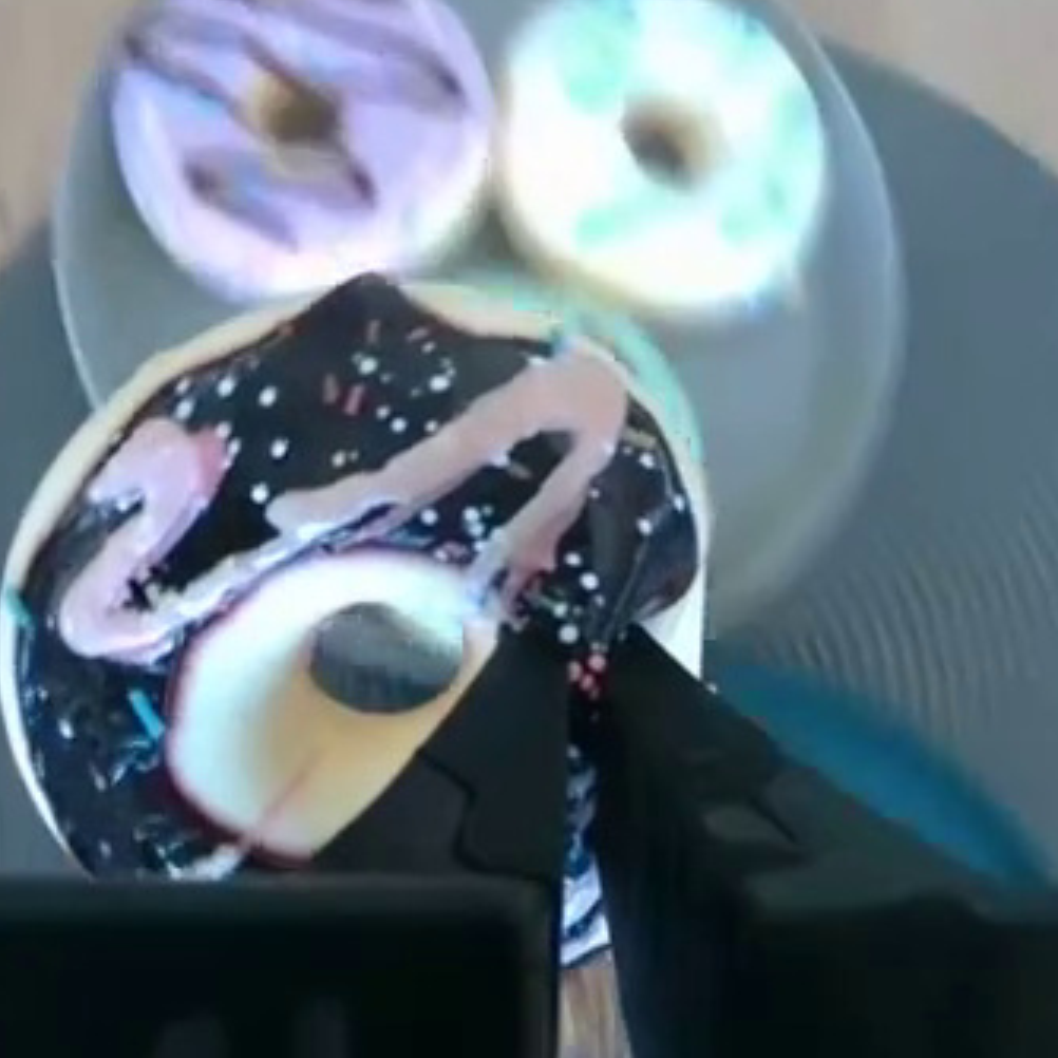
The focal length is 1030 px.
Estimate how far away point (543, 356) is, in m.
0.103
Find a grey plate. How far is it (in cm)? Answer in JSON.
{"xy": [790, 372], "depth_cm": 25.7}
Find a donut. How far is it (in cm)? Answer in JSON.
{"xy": [305, 102], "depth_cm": 21.8}
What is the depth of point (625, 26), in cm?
23.7
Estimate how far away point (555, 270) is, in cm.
23.2
